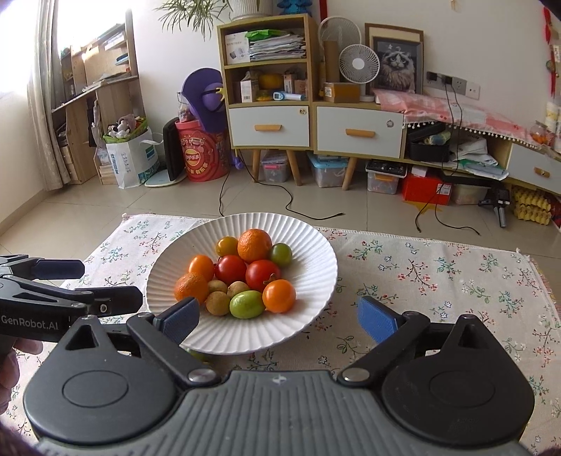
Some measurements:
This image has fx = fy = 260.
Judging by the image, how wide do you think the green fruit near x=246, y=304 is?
about 3.2 cm
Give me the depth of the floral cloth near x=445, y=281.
about 27.8 cm
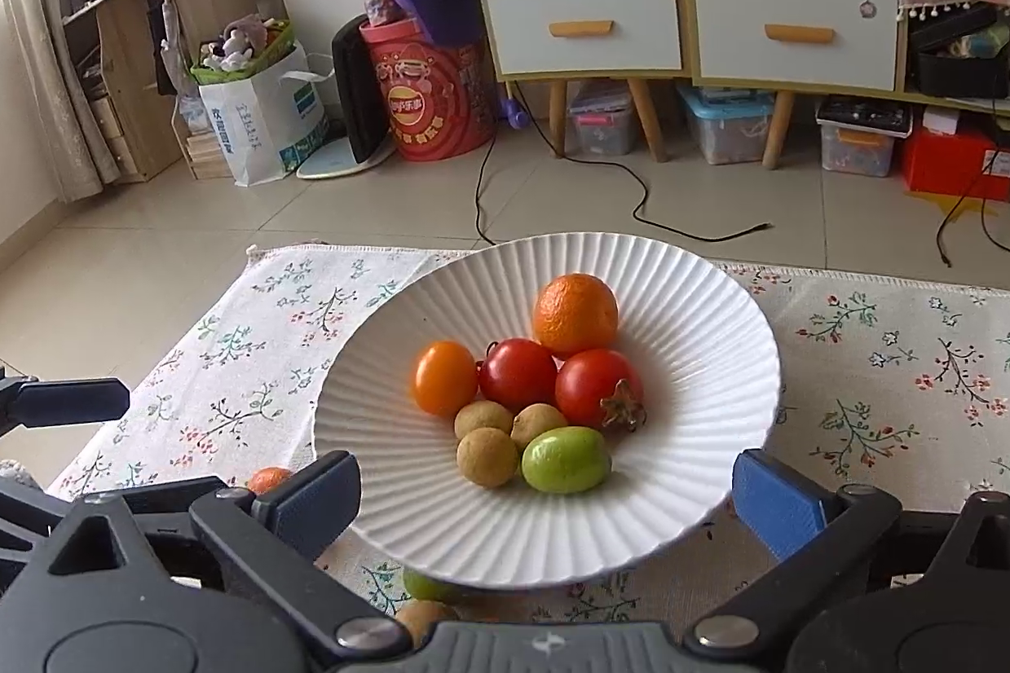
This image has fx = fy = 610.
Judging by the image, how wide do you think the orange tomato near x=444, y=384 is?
about 2.9 cm
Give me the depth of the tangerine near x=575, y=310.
about 27.4 cm
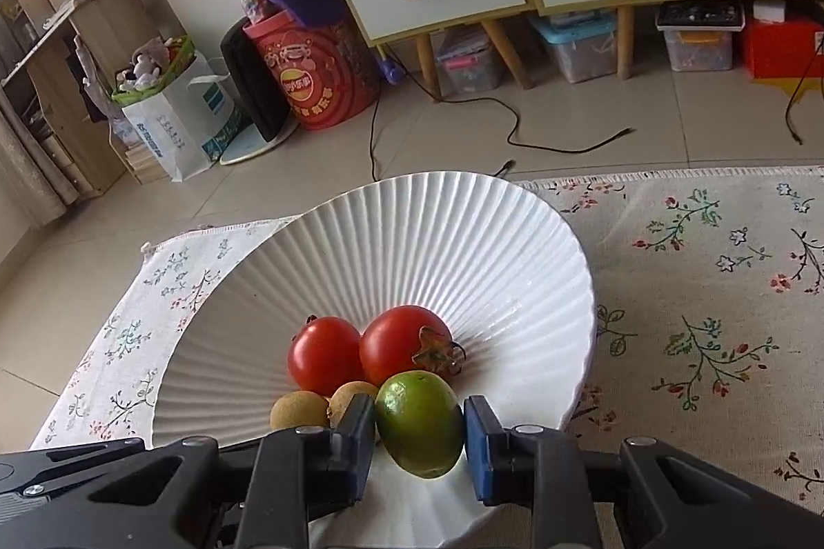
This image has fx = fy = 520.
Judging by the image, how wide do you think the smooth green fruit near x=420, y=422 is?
about 2.2 cm
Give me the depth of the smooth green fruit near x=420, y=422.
about 12.4 cm
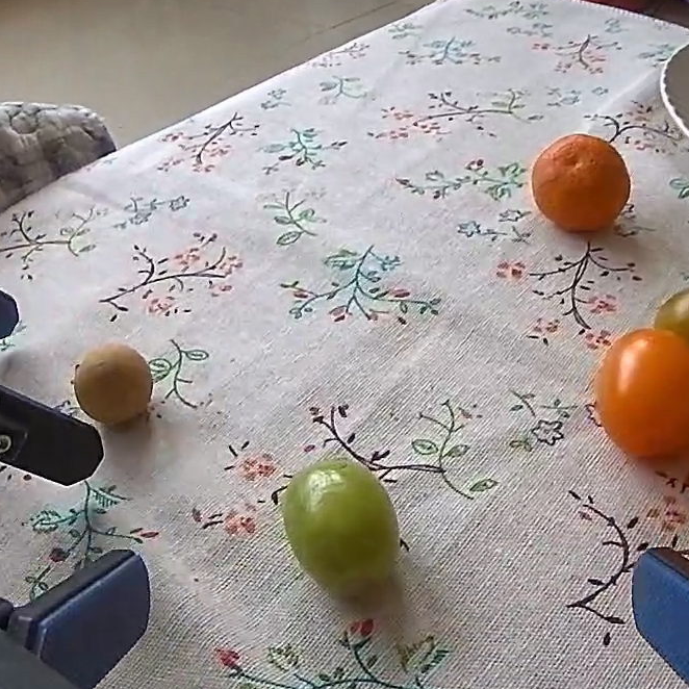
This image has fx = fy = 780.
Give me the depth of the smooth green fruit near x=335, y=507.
about 17.4 cm
